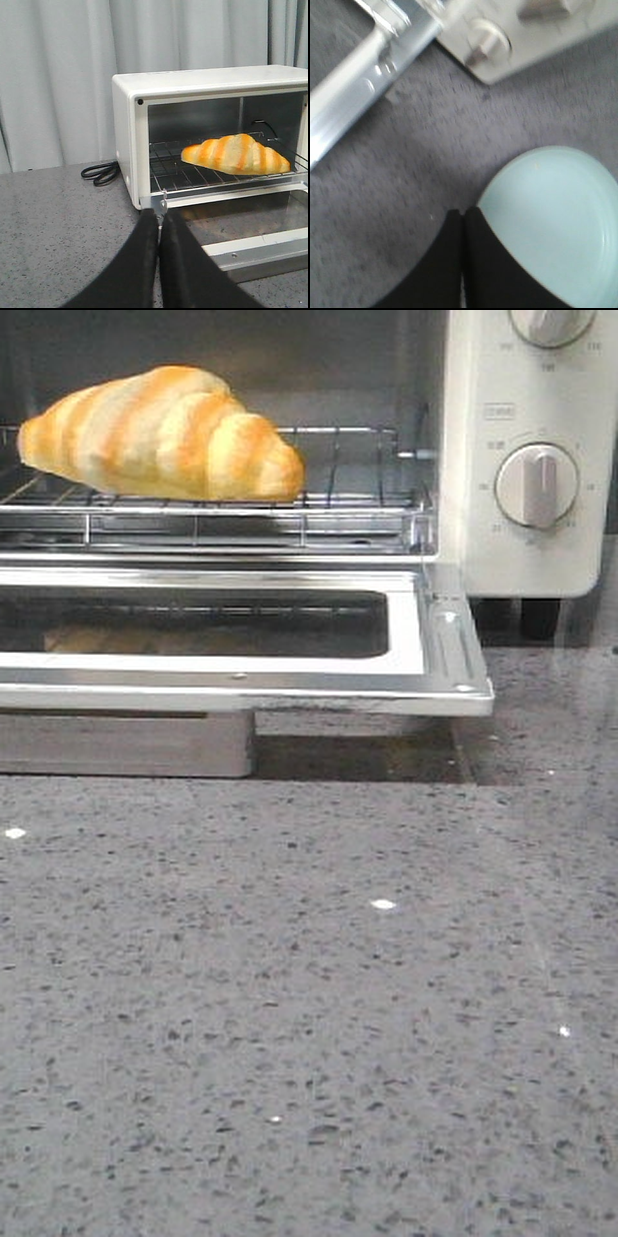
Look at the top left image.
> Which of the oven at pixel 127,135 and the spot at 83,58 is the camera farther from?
spot at 83,58
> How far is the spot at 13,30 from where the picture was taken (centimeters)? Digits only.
59.1
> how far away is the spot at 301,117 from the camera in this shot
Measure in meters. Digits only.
0.508
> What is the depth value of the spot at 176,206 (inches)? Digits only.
17.9
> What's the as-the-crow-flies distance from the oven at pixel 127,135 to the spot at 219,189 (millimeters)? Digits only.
164
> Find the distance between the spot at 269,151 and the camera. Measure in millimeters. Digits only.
453
